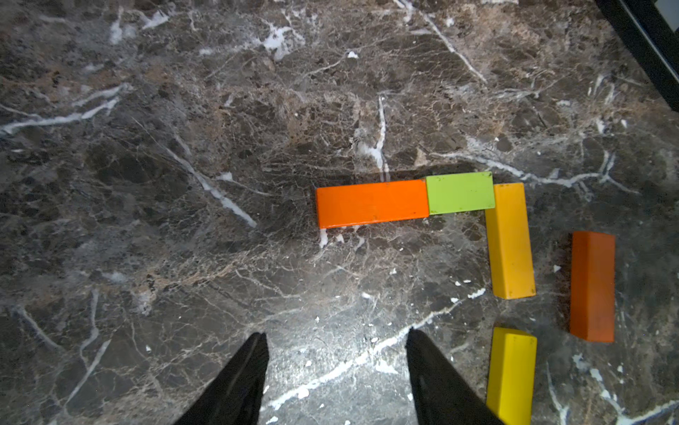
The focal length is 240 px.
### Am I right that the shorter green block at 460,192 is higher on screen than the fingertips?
yes

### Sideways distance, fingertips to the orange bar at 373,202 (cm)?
right by 3.1

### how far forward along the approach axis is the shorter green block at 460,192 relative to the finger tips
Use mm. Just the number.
117

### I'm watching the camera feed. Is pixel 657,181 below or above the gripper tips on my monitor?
above

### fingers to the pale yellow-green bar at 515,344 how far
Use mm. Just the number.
187

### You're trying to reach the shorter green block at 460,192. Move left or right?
right

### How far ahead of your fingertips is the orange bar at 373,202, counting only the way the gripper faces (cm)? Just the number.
10.3

